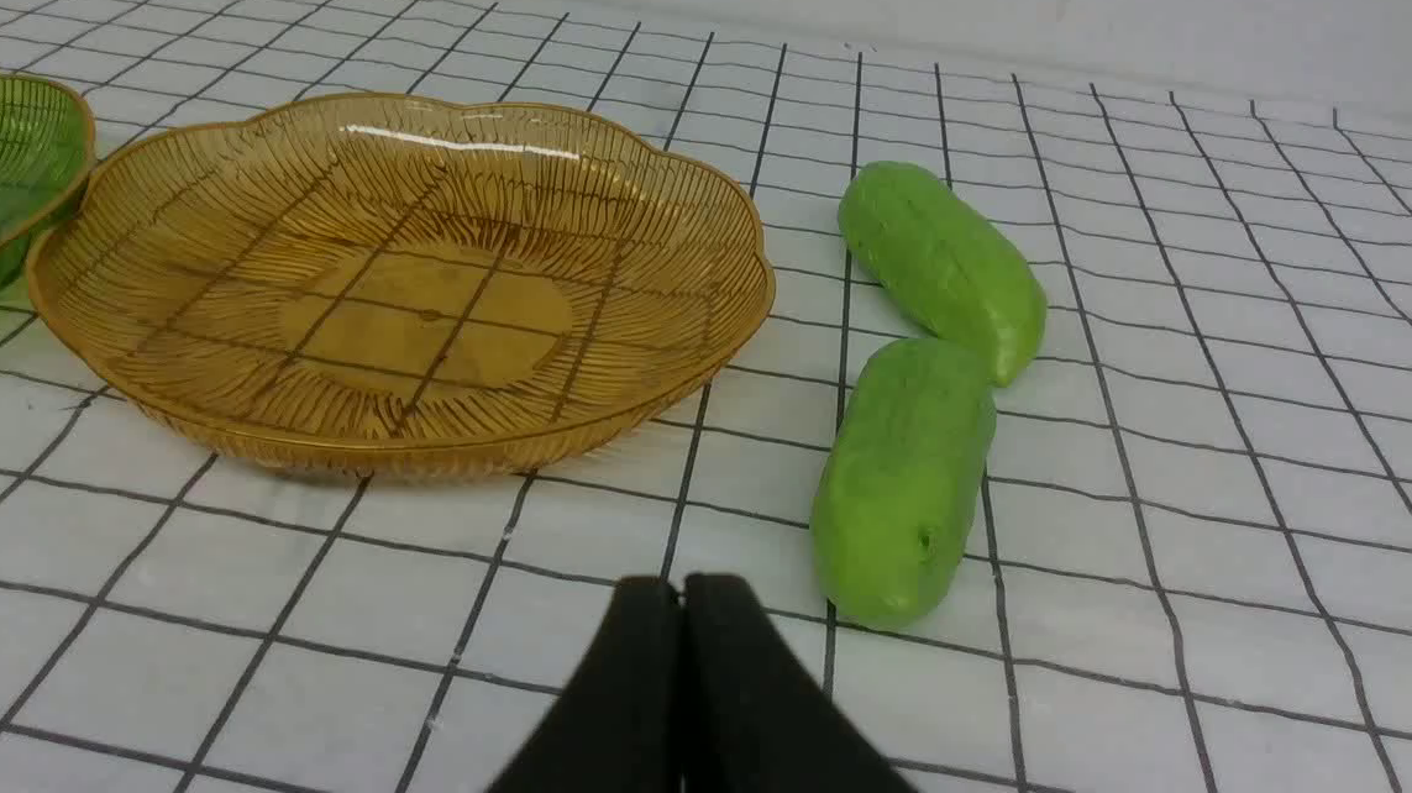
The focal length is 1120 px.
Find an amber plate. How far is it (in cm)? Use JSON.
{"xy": [399, 284], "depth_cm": 43.7}
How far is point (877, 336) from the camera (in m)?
0.440
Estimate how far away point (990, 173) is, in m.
0.583
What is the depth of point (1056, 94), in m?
0.690
